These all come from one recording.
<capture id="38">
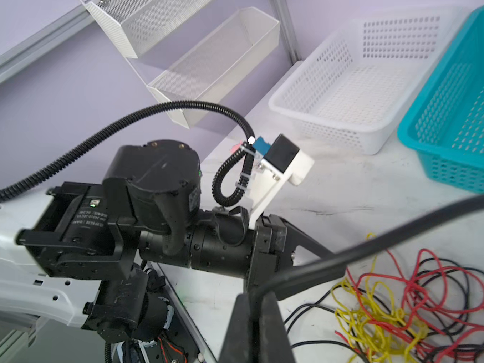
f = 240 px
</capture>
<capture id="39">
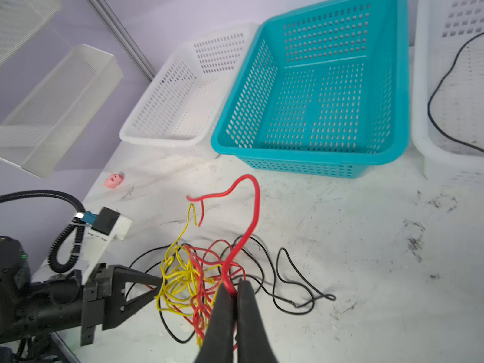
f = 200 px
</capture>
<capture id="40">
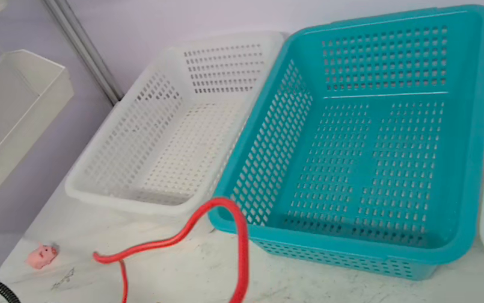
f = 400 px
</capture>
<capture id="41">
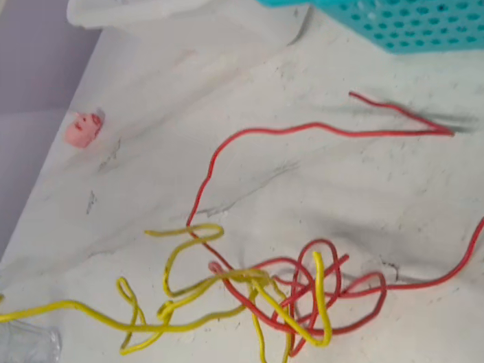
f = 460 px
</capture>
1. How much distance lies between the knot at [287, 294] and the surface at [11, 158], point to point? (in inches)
21.1 inches.
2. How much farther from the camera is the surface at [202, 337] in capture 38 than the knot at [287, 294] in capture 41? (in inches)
4.0 inches.
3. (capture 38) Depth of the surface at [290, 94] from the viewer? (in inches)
21.4 inches.
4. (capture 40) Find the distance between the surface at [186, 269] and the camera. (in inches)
21.6 inches.
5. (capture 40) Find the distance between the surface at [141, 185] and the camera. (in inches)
27.4 inches.
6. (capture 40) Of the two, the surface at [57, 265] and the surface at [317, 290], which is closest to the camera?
The surface at [317, 290].
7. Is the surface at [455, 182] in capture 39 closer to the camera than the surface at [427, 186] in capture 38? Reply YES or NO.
YES.
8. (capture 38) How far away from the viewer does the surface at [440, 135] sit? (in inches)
15.2 inches.
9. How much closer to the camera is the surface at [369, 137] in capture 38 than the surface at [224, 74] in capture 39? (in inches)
8.2 inches.
